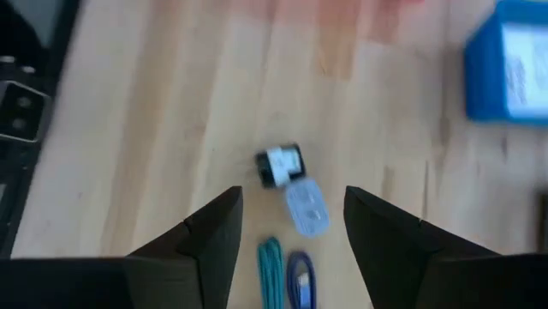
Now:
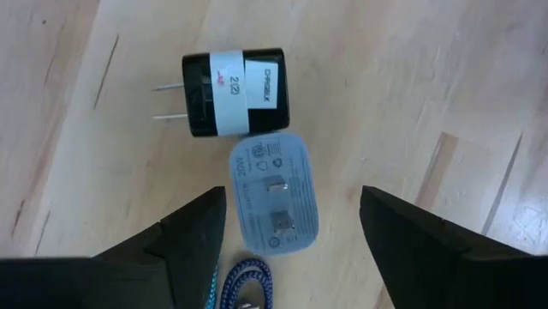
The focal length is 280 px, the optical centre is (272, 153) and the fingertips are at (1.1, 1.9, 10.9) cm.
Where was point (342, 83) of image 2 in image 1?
[327, 150]
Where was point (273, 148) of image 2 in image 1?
[303, 187]
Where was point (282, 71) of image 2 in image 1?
[299, 152]
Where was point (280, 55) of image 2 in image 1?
[296, 145]
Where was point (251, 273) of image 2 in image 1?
[300, 258]
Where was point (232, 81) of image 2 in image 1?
[279, 161]
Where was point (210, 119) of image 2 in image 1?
[272, 179]
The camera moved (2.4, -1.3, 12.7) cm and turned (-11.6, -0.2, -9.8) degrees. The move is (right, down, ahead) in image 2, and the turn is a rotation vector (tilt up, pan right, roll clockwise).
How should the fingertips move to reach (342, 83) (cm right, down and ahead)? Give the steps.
In image 1: (327, 150)
Lens distortion: small, but the shift is too small to rely on once the turn is undone
Depth ≈ 13.7 cm
Right of the camera = (x - centre x) * depth / focal length = (342 - 272) * 13.7 / 280 = 3.4 cm
Down from the camera = (y - centre y) * depth / focal length = (83 - 153) * 13.7 / 280 = -3.4 cm
Offset = (right, down, depth) - fingertips = (3.4, -3.4, 13.7) - (1.1, 1.9, 10.9) = (2.3, -5.3, 2.8) cm
Would closing now pinch that exact spot? no
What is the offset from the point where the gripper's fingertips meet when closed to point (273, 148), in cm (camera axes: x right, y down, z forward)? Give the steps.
In image 1: (303, 187)
Lens distortion: small
With the camera's turn undone = (303, 187) rotated by (11.6, 0.2, 9.8) degrees = (302, 135)
Parallax in x = 302 - 273 = 29 px
Pixels from centre = 302 - 272 = 30 px
Depth = (focal length * move right - pixels from centre * move ahead) / parallax = (280 * 2.4 - 30 * 12.7) / 29 = (672 - 381) / 29 = 291 / 29 = 10.0 cm
Right of the camera = (x - centre x) * depth / focal length = (273 - 272) * 10.0 / 280 = 0.0 cm
Down from the camera = (y - centre y) * depth / focal length = (148 - 153) * 10.0 / 280 = -0.2 cm
Offset = (right, down, depth) - fingertips = (0.0, -0.2, 10.0) - (1.1, 1.9, 10.9) = (-1.1, -2.1, -0.9) cm
Would closing now pinch that exact spot? no
